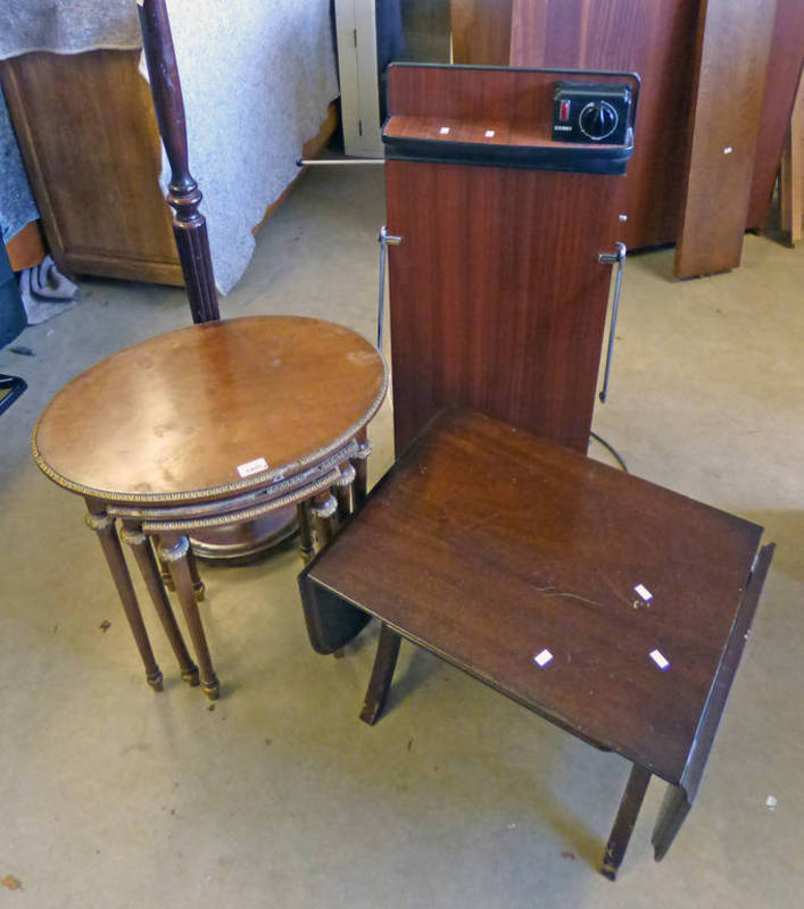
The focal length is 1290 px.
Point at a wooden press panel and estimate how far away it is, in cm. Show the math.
Location: (495, 265)
Opposite edges: (471, 71), (515, 425)
Size in pixels = sqrt((515 - 471)^2 + (425 - 71)^2) = 357 px
Real size ≈ 61.9 cm
Depth = focal length * real size / size in pixels = 1290 * 61.9 / 357 = 223.7 cm
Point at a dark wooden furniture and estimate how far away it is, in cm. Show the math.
Location: (552, 595)
Opposite edges: (364, 507), (729, 684)
Size in pixels = sqrt((729 - 364)^2 + (684 - 507)^2) = 406 px
Real size ≈ 62.8 cm
Depth = focal length * real size / size in pixels = 1290 * 62.8 / 406 = 199.5 cm
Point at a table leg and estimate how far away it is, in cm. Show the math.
Location: (125, 592)
Opposite edges: (98, 510), (159, 690)
Size in pixels = sqrt((159 - 98)^2 + (690 - 510)^2) = 190 px
Real size ≈ 31.1 cm
Depth = focal length * real size / size in pixels = 1290 * 31.1 / 190 = 211.2 cm
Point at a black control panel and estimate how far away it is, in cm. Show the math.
Location: (591, 113)
Opposite edges: (553, 110), (630, 115)
Size in pixels = sqrt((630 - 553)^2 + (115 - 110)^2) = 77 px
Real size ≈ 12.2 cm
Depth = focal length * real size / size in pixels = 1290 * 12.2 / 77 = 204.4 cm
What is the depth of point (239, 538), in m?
2.531
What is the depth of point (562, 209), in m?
2.128
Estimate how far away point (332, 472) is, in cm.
205.9
